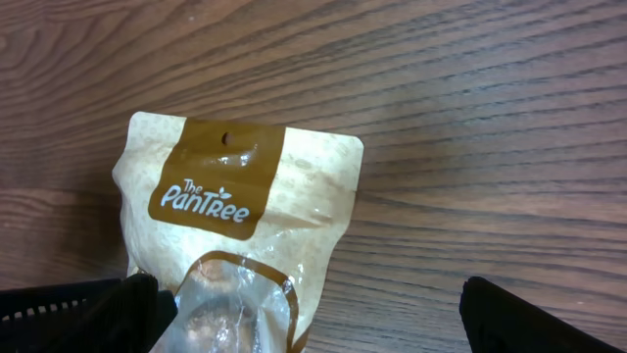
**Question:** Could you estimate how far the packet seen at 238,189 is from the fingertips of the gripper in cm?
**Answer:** 9.3 cm

